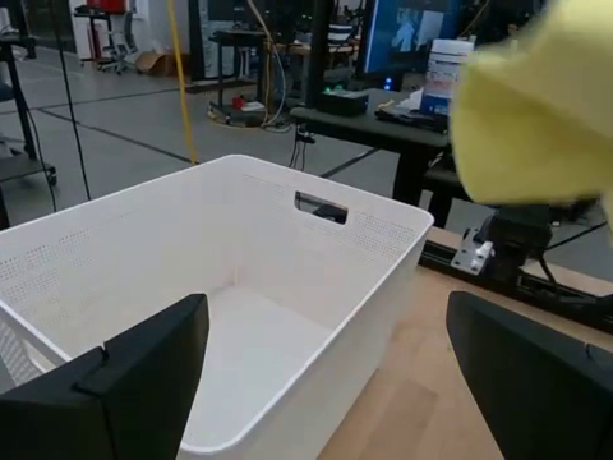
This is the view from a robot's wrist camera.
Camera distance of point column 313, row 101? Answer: 127.0 centimeters.
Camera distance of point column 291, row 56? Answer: 499.2 centimeters.
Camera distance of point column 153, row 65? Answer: 643.8 centimeters.
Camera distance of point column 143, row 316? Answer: 52.0 centimeters.
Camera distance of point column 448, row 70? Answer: 118.3 centimeters.
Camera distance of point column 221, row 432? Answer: 43.9 centimeters.
